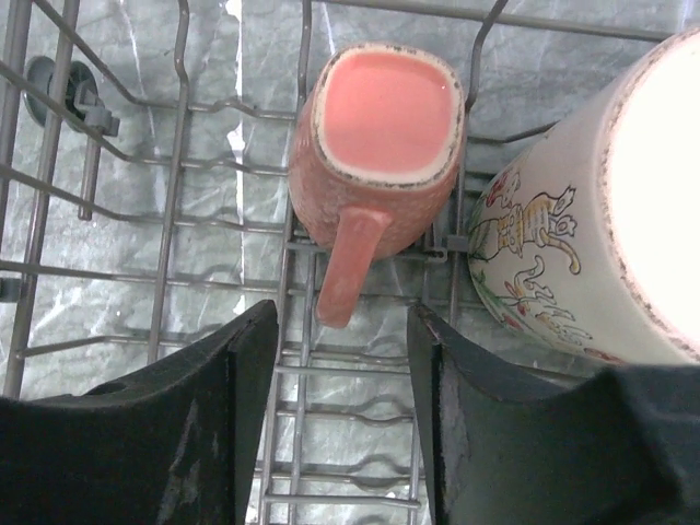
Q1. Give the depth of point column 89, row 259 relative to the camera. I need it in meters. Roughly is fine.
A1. 0.21 m

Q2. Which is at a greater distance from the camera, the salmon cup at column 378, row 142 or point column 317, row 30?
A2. Point column 317, row 30

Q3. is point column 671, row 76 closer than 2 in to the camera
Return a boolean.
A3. False

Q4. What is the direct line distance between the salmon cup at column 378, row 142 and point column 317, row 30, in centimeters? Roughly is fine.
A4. 14 cm

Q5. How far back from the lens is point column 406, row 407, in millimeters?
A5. 211 mm

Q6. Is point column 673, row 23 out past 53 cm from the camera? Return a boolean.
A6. False

